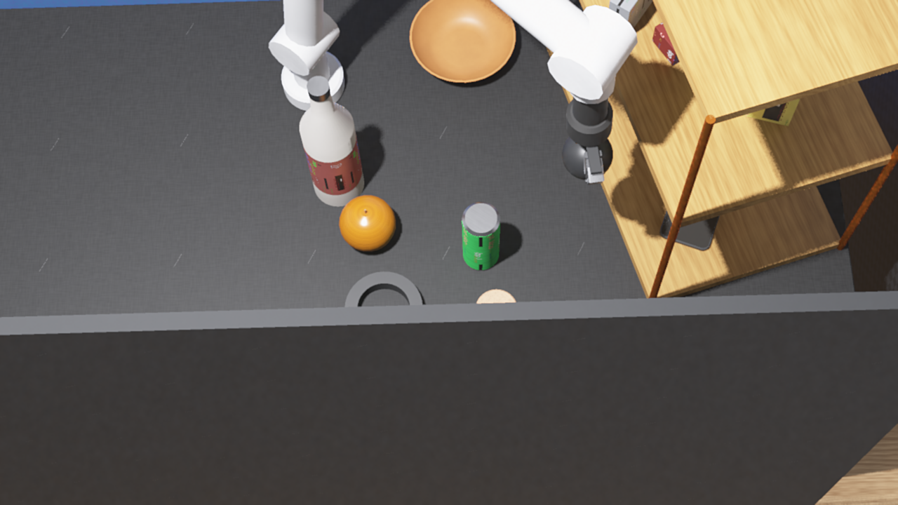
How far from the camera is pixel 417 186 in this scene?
6.986 feet

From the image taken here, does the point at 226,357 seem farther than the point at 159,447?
No

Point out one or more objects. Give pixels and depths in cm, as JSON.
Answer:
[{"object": "bottle", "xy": [330, 146], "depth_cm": 194.3}]

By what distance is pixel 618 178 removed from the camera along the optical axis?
2.110 metres

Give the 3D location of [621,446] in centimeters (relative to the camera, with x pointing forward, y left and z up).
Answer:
(198.1, -24.3, -27.2)

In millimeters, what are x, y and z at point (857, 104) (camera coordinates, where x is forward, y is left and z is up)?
(1833, -531, 193)

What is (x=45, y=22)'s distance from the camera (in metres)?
2.253

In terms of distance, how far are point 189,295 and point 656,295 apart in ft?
2.222

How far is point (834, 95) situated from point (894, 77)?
43.2 cm

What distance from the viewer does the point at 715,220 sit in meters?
2.072

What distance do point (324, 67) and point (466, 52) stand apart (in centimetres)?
23.5

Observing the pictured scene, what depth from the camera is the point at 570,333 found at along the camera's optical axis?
1.527 m

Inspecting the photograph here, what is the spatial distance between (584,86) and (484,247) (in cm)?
44.6

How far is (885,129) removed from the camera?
7.443 feet

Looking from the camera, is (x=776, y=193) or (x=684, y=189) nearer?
(x=684, y=189)

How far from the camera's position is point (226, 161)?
2152 millimetres

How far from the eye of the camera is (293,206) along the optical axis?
2121mm

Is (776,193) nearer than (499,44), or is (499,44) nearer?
(776,193)
